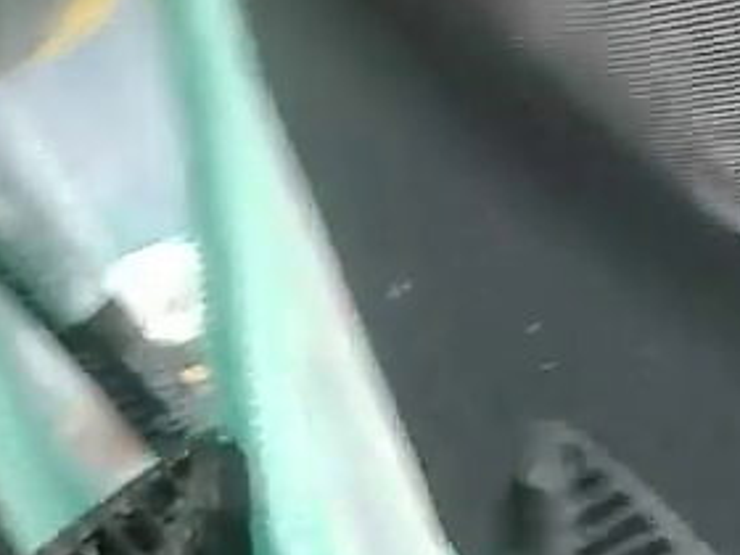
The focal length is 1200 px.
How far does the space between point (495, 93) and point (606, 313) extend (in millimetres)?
114

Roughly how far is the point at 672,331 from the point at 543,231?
56 millimetres

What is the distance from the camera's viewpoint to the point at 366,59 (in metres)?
0.455

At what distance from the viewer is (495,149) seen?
44.8cm

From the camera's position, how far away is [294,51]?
0.441 meters

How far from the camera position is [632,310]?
41.0 cm

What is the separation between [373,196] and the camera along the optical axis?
39.9cm

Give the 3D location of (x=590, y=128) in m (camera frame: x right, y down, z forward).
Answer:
(0.088, -0.059, 0.483)

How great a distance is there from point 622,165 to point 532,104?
0.140 ft

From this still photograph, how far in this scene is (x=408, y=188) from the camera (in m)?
0.410

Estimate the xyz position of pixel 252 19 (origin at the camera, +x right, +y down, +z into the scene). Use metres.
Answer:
(-0.043, -0.095, 0.443)

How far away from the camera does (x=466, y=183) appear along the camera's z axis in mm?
424

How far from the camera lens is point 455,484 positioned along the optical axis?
326mm

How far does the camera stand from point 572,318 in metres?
0.395

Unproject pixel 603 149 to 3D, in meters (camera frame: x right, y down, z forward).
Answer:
(0.092, -0.050, 0.477)
